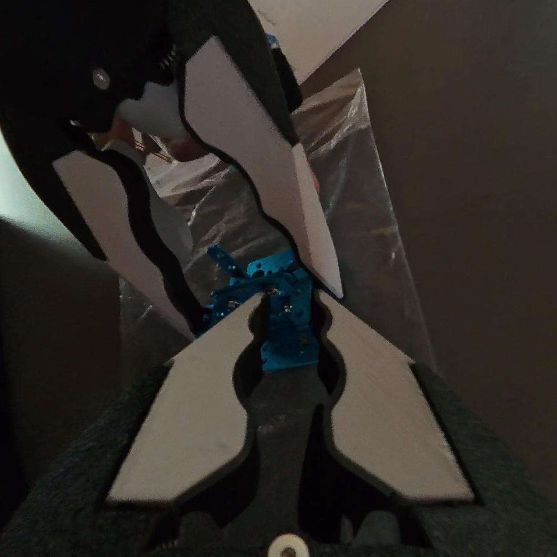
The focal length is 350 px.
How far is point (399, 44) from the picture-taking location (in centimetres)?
21.1

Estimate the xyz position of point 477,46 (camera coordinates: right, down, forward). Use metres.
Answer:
(0.100, -0.112, 0.191)

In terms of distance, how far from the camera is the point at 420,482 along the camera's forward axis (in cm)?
5.9

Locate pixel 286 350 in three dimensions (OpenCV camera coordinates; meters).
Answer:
(0.005, 0.036, 0.163)

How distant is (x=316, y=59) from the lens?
23.2cm

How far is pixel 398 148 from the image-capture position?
190 millimetres

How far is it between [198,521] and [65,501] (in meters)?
0.025

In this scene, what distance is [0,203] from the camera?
32.9 centimetres

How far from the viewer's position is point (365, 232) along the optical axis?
182 millimetres

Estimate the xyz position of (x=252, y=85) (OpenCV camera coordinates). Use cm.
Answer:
(-0.8, -6.1, 12.8)

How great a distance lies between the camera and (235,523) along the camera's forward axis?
157mm

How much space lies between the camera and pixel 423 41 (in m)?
0.205

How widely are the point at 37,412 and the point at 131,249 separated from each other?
165mm

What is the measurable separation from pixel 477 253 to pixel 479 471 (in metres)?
0.118

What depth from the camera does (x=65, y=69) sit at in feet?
0.433
